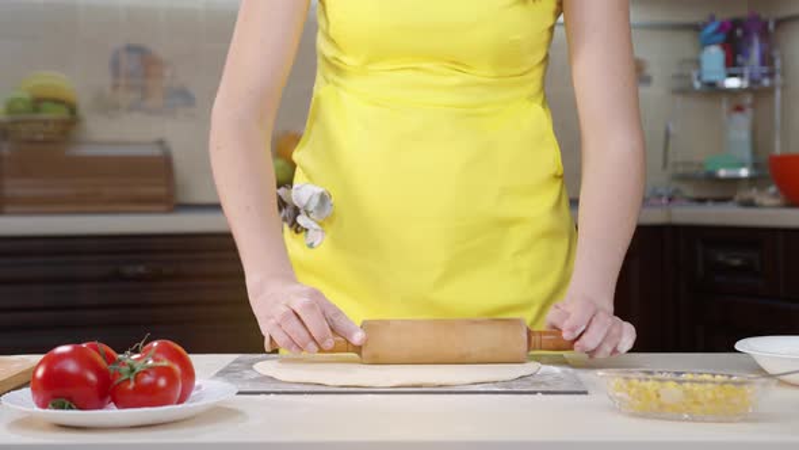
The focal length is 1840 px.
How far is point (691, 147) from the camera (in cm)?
519.4
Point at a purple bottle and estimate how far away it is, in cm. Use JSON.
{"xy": [754, 46], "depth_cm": 493.7}
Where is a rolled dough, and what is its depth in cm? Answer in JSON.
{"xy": [386, 373], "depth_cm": 221.2}
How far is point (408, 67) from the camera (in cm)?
258.7
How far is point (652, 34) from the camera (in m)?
5.17
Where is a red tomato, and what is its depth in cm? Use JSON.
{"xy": [71, 380], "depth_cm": 194.5}
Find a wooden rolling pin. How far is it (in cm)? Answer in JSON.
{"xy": [448, 340], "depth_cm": 228.6}
